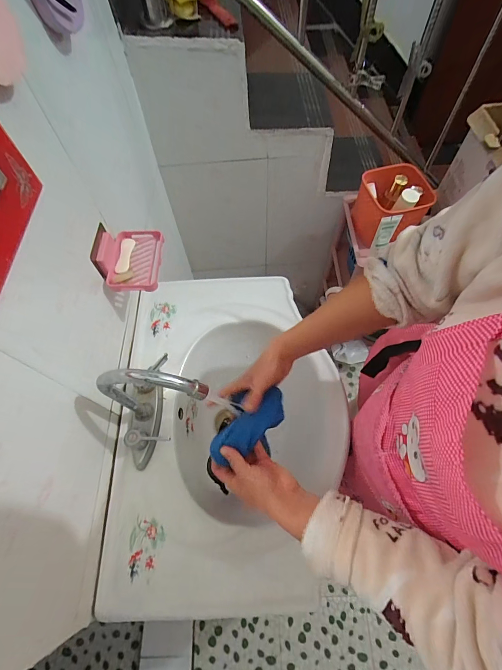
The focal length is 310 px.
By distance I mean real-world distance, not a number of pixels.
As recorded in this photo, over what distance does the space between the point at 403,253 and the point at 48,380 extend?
46.3cm

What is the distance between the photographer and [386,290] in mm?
406

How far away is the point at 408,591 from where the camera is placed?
301mm

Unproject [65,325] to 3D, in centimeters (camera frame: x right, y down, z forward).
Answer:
(-25.5, -1.3, 43.2)

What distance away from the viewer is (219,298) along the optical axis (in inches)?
28.18

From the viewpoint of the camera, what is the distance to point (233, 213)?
1050 mm

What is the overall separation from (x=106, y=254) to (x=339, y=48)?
5.118 feet

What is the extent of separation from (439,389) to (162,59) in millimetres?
802

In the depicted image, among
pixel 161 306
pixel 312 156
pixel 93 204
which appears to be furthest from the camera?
pixel 312 156

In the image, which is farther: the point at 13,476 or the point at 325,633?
the point at 325,633

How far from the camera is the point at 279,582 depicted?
1.581 feet

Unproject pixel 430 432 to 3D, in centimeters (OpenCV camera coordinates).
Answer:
(15.2, 8.3, 26.6)

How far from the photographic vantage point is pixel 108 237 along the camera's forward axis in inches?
21.91

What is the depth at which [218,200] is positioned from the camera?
0.997m

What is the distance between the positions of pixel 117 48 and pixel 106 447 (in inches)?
29.08

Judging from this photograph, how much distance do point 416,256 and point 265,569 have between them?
19.85 inches

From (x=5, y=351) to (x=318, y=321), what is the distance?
38.7 centimetres

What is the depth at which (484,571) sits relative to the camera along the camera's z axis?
27.1 cm

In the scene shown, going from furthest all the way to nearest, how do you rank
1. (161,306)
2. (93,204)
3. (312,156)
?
1. (312,156)
2. (161,306)
3. (93,204)

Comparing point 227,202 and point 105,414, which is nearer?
point 105,414

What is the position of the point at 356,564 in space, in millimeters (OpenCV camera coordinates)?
(111, 240, 330)

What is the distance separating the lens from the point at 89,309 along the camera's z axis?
1.659 feet
